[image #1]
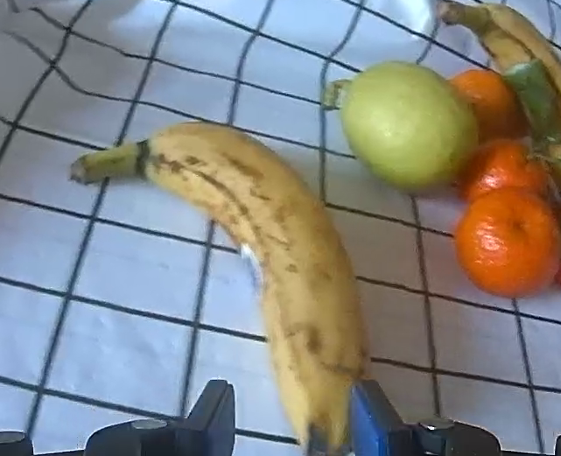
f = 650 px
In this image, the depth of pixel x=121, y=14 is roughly 13.0 inches.
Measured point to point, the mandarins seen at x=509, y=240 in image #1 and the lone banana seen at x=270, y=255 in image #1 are 4.1 inches apart.
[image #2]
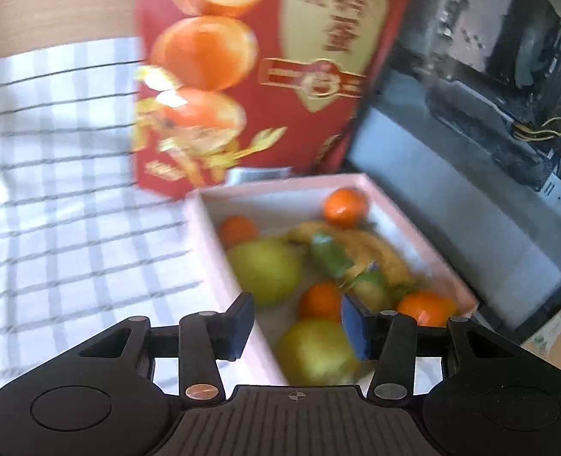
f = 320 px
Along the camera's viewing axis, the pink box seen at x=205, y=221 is 9.6 inches out.
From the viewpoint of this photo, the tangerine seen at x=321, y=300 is 9.3 inches away.
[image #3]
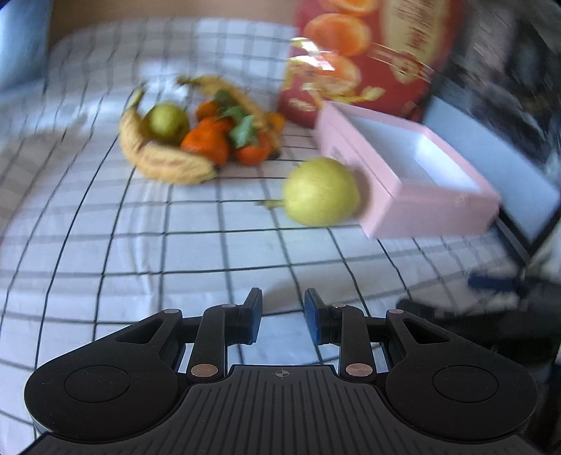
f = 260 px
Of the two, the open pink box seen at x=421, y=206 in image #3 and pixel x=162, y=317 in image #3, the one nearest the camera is pixel x=162, y=317 in image #3.
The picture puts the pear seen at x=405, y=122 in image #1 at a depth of 11.1 inches.
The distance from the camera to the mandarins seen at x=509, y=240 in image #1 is 10.3 inches.
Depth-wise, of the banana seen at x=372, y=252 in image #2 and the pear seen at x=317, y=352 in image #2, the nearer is the pear.
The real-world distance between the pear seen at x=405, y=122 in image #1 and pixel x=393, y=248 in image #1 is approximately 2.2 inches.
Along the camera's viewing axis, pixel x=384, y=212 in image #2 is 13.1 inches out.
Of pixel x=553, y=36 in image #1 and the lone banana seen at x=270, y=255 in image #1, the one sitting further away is pixel x=553, y=36 in image #1.
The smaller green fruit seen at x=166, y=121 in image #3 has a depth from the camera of 9.9 inches.
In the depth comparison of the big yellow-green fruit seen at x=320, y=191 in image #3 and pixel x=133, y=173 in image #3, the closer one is the big yellow-green fruit seen at x=320, y=191 in image #3.
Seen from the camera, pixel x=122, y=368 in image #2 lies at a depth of 2.6 inches.
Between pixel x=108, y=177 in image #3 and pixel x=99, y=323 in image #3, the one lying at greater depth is pixel x=108, y=177 in image #3.
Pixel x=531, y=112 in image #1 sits 12.5 inches from the camera.
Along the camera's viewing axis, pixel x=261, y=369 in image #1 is 9.0 inches out.
